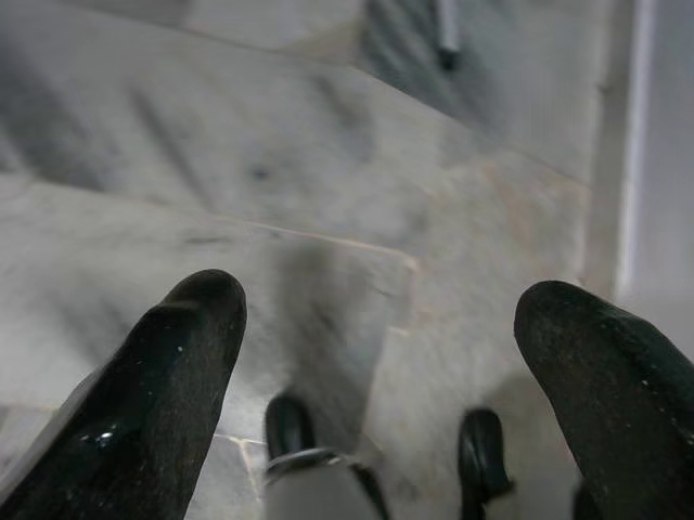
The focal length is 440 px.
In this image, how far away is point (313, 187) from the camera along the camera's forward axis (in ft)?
2.38

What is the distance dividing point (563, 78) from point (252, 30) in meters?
0.61

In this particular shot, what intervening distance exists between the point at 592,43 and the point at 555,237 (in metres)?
0.42

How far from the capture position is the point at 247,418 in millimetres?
636

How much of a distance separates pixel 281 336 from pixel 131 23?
69.4cm

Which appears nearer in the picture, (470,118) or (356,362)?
(356,362)

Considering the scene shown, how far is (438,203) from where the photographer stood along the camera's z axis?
2.461 ft

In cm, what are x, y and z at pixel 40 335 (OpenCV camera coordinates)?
(-44.7, 10.7, 62.5)

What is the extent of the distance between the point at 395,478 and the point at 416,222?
397mm

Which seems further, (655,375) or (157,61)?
(157,61)

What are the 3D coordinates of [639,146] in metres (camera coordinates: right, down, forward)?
(0.496, -0.198, 0.761)

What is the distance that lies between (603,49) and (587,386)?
1018 millimetres

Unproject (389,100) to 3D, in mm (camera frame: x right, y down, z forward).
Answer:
(67, -293, 802)

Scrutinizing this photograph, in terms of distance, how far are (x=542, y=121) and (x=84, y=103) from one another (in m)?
0.85

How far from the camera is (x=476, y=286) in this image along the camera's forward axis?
72.4cm

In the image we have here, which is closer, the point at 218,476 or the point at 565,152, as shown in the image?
the point at 218,476

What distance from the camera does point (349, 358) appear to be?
674mm

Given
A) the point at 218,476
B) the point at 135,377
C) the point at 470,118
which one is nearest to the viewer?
the point at 135,377

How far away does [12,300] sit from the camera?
0.63 meters

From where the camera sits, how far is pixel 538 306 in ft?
0.30

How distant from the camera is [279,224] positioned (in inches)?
27.61

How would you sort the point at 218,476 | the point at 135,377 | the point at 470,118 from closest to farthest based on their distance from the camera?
the point at 135,377 → the point at 218,476 → the point at 470,118

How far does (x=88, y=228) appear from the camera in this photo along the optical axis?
66.6cm
